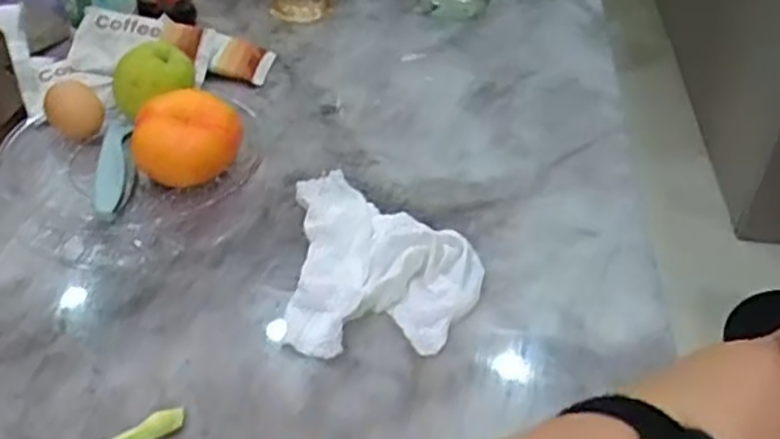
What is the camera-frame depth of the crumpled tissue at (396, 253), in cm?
48.0
